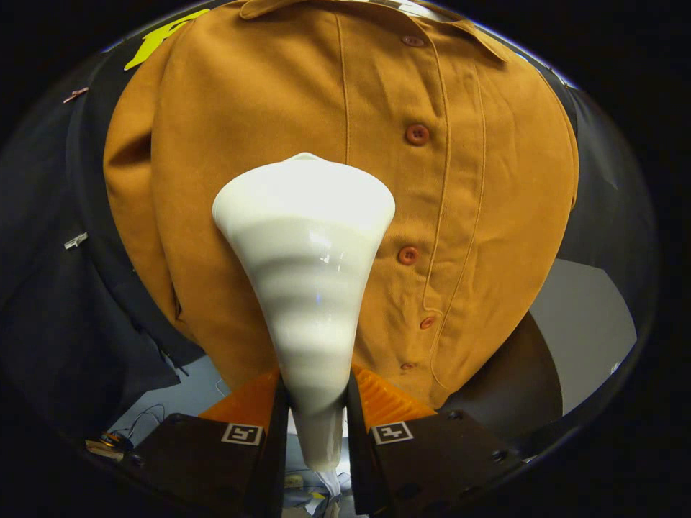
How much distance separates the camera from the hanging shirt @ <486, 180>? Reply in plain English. The hanging shirt @ <486, 180> sits 5.6 in from the camera.
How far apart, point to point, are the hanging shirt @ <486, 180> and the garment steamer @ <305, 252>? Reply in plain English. The actual distance between the hanging shirt @ <486, 180> and the garment steamer @ <305, 252> is close to 5.6 in.
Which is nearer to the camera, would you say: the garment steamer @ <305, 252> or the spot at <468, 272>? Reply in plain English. Of the garment steamer @ <305, 252> and the spot at <468, 272>, nearest the camera position is the garment steamer @ <305, 252>.
